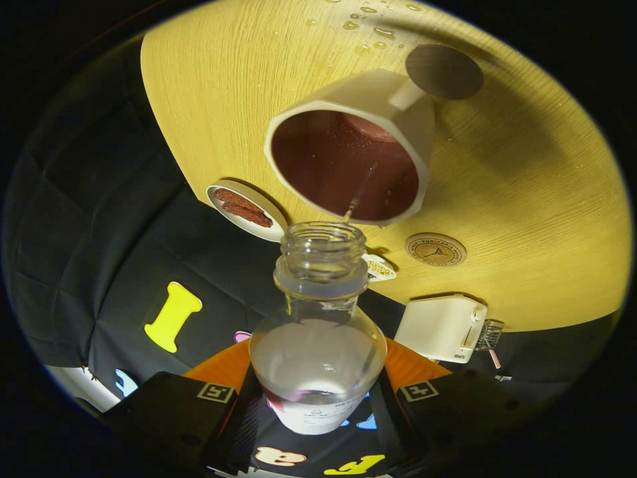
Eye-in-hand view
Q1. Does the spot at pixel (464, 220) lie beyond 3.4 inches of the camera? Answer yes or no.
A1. yes

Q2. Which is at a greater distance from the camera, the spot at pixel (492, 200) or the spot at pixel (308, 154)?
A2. spot at pixel (492, 200)

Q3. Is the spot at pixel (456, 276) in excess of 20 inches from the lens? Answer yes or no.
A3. no

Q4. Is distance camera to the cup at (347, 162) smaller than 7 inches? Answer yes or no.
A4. yes

